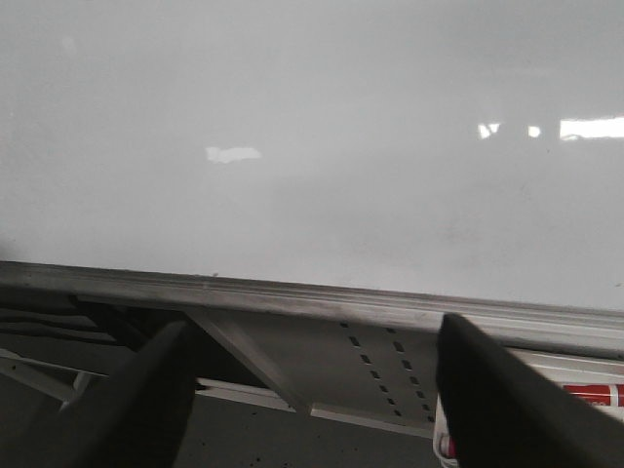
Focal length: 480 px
Prompt: which is nearer, the spot at pixel 369,173 or the spot at pixel 280,422
Response: spot at pixel 369,173

Prompt: which is nearer, the spot at pixel 586,70 or the spot at pixel 97,421
Response: spot at pixel 97,421

Prompt: which is nearer, the spot at pixel 257,157 or the spot at pixel 200,308
Response: spot at pixel 257,157

Prompt: If you measured straight from the spot at pixel 369,173 to the spot at pixel 586,70 with a ruler, what would you get in millimetres? Digits only.
Response: 99

Prompt: Straight-line distance, the spot at pixel 97,421 to the spot at pixel 200,308 in millimetres? Digits only.
Response: 233

Prompt: Could you estimate how far the spot at pixel 154,424 is from the camera in millimetres? Digits only.
Response: 88

